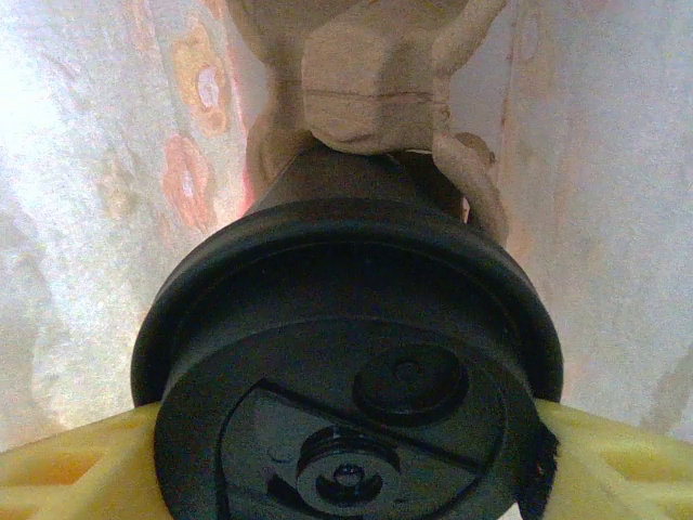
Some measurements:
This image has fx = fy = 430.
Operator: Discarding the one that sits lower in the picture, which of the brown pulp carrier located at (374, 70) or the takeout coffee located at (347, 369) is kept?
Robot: The brown pulp carrier
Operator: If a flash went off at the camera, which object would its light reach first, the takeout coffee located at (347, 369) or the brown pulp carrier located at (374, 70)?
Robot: The takeout coffee
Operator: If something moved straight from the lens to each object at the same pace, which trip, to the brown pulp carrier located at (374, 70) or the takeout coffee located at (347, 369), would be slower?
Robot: The brown pulp carrier
